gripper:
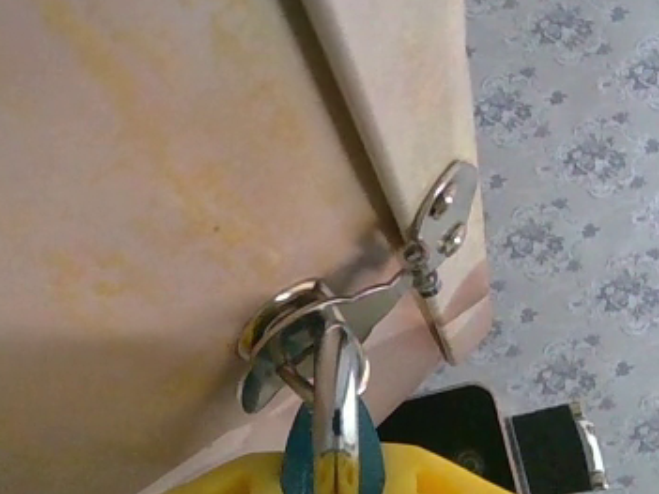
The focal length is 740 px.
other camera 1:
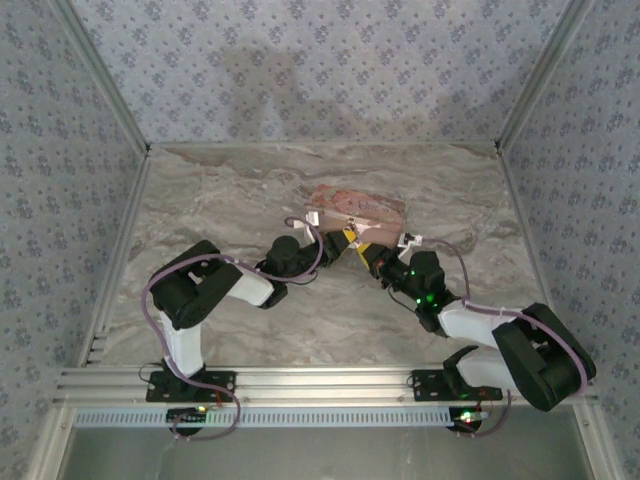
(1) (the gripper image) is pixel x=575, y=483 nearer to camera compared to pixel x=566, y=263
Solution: yes
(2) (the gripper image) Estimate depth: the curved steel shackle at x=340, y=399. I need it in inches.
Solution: roughly 3.3 inches
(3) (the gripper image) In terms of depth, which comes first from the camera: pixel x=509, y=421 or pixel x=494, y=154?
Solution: pixel x=509, y=421
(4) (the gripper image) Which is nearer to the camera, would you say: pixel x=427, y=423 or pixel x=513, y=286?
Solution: pixel x=427, y=423
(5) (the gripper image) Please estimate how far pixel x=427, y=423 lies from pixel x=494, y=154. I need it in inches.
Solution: roughly 18.2 inches
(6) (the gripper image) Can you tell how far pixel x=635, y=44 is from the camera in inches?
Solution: roughly 24.3 inches
